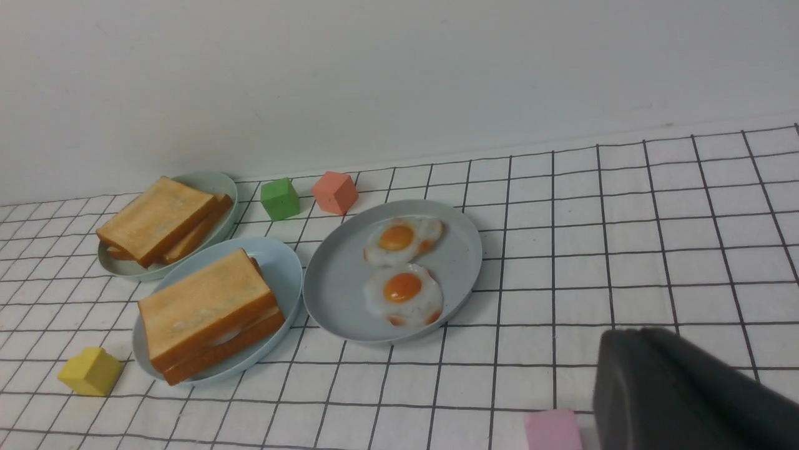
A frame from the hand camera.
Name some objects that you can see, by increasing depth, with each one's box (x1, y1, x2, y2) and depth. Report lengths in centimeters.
sandwich: [138, 249, 285, 386], 52.6 cm
fried egg: [363, 264, 443, 326], 54.5 cm
yellow block: [57, 348, 122, 396], 55.8 cm
fried egg: [363, 216, 444, 267], 59.6 cm
gray plate: [303, 200, 483, 344], 59.8 cm
light blue plate: [132, 237, 303, 386], 62.7 cm
red cube: [311, 171, 358, 215], 64.9 cm
green cube: [260, 178, 300, 221], 67.6 cm
sandwich: [107, 194, 233, 265], 68.6 cm
sandwich: [96, 177, 217, 268], 69.1 cm
gray plate: [97, 172, 238, 281], 77.1 cm

